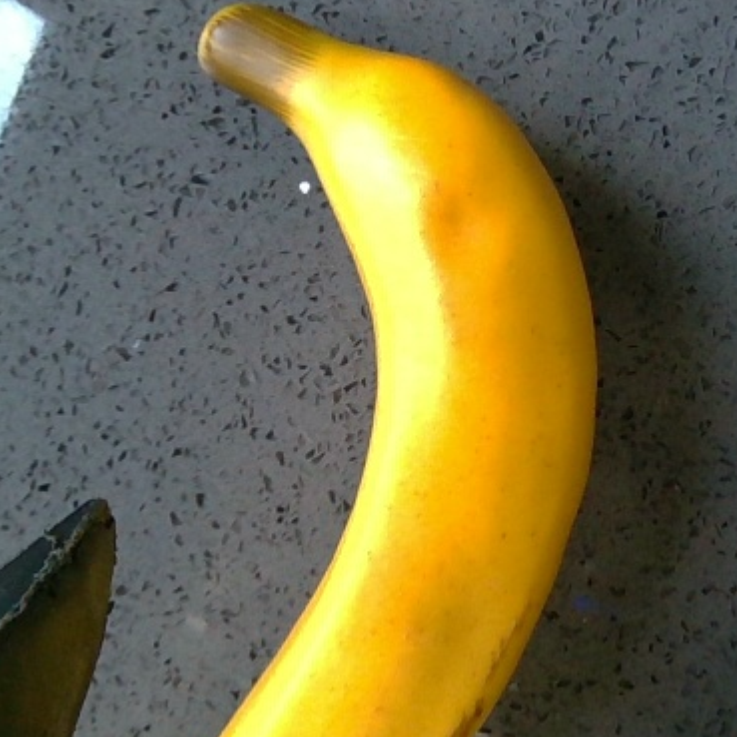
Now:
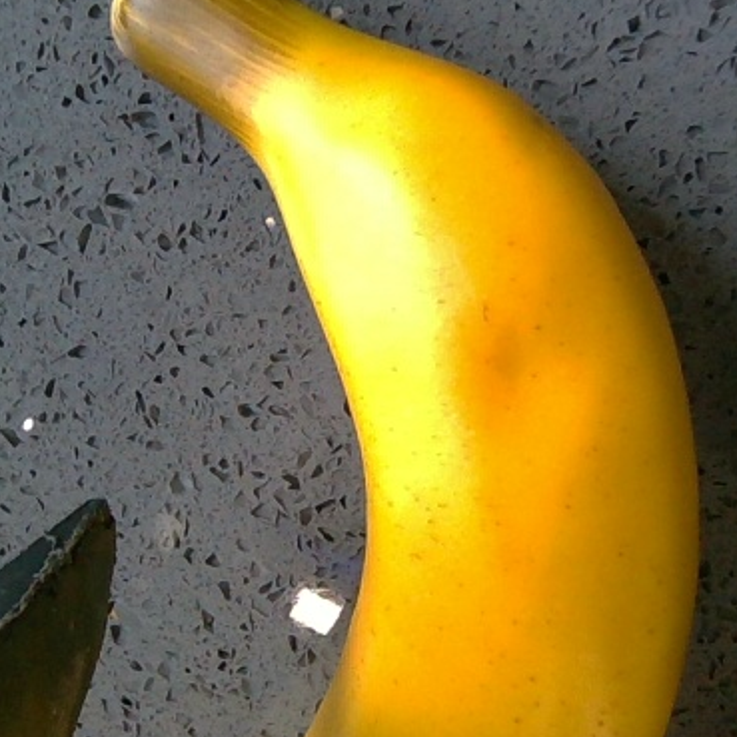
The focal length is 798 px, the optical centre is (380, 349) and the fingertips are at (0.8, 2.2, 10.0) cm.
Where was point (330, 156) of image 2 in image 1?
[340, 115]
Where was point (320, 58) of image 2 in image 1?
[331, 58]
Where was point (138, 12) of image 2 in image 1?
[217, 42]
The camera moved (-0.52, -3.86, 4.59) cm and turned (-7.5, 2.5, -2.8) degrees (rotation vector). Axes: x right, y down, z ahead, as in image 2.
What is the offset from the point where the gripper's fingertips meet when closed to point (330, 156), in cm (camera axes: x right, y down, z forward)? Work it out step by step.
Match in image 1: (340, 115)
Lens distortion: small
Corrected for the turn = (340, 115) rotated by (7.5, -2.5, 2.8) degrees = (317, -7)
Parallax in y = -7 - 156 = -163 px
Pixels from centre = -7 - 349 = -356 px
Depth = (focal length * move down - pixels from centre * move ahead) / parallax = (798 * (-3.86) - (-356) * 4.59) / (-163) = (-3080.28 - (-1634.04)) / (-163) = -1446.24 / (-163) = 8.9 cm
Right of the camera = (x - centre x) * depth / focal length = (330 - 380) * 8.9 / 798 = -0.6 cm
Down from the camera = (y - centre y) * depth / focal length = (156 - 349) * 8.9 / 798 = -2.2 cm
Offset = (right, down, depth) - fingertips = (-0.6, -2.2, 8.9) - (0.8, 2.2, 10.0) = (-1.4, -4.4, -1.1) cm
Between the fingers? no
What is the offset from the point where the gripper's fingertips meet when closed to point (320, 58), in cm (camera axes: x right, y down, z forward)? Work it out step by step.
Match in image 1: (331, 58)
Lens distortion: small
Corrected for the turn = (331, 58) rotated by (7.5, -2.5, 2.8) degrees = (310, -71)
Parallax in y = -71 - 58 = -129 px
Pixels from centre = -71 - 349 = -420 px
Depth = (focal length * move down - pixels from centre * move ahead) / parallax = (798 * (-3.86) - (-420) * 4.59) / (-129) = (-3080.28 - (-1927.8)) / (-129) = -1152.48 / (-129) = 8.9 cm
Right of the camera = (x - centre x) * depth / focal length = (320 - 380) * 8.9 / 798 = -0.7 cm
Down from the camera = (y - centre y) * depth / focal length = (58 - 349) * 8.9 / 798 = -3.2 cm
Offset = (right, down, depth) - fingertips = (-0.7, -3.2, 8.9) - (0.8, 2.2, 10.0) = (-1.5, -5.4, -1.1) cm
Between the fingers? no
